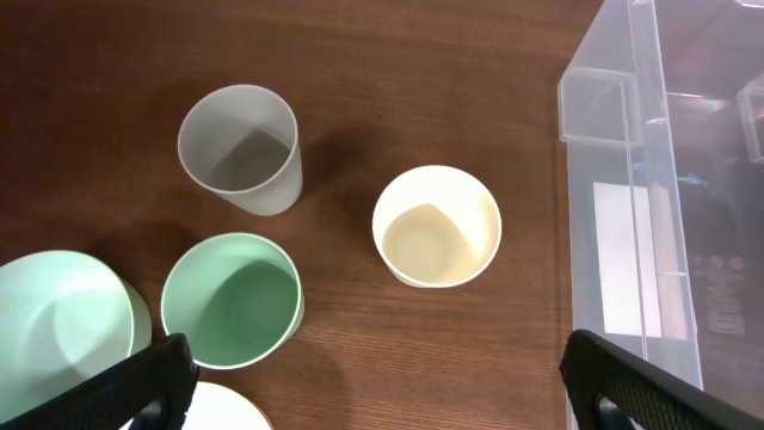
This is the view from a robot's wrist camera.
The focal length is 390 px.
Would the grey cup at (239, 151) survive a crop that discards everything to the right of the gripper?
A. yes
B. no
A

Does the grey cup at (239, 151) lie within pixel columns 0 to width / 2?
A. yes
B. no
A

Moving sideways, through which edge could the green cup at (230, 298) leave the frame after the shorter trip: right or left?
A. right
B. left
B

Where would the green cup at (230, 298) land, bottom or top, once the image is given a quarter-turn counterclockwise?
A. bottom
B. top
A

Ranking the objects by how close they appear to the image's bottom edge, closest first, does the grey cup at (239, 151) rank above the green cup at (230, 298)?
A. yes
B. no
B

